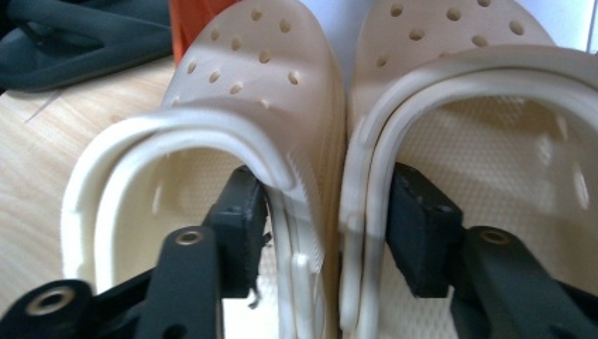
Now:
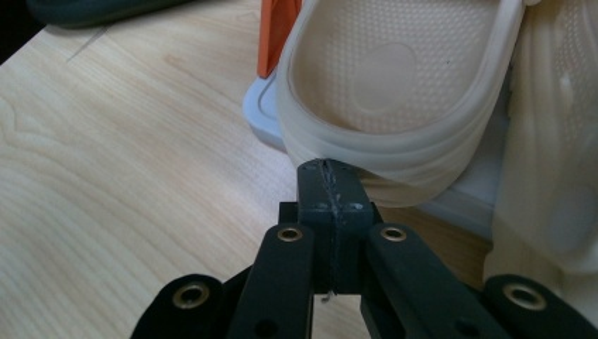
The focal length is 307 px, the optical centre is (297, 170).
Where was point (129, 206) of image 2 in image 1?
hidden
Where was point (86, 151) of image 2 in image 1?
[40, 204]
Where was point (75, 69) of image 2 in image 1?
[33, 130]
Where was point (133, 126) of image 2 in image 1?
hidden
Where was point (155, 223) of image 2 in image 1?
hidden
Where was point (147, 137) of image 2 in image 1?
hidden
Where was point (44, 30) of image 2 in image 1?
[6, 94]
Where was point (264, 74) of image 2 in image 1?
hidden
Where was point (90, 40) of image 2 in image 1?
[47, 102]
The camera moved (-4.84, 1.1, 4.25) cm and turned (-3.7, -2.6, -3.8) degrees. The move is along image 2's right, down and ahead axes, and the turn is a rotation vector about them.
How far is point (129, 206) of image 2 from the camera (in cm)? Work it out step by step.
Match in image 1: hidden, so can't triangulate
Estimated depth ~ 17.8 cm
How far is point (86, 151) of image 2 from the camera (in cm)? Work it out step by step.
Match in image 1: (40, 204)
Lens distortion: small
Without the rotation = (40, 204) rotated by (3.7, 2.6, 3.8) degrees = (63, 167)
Shift in x = 63 - 86 = -23 px
Pixels from centre = 63 - 297 = -234 px
Depth = (focal length * move right - pixels from centre * move ahead) / shift = (307 * (-4.84) - (-234) * 4.25) / (-23) = (-1485.88 - (-994.5)) / (-23) = -491.38 / (-23) = 21.4 cm
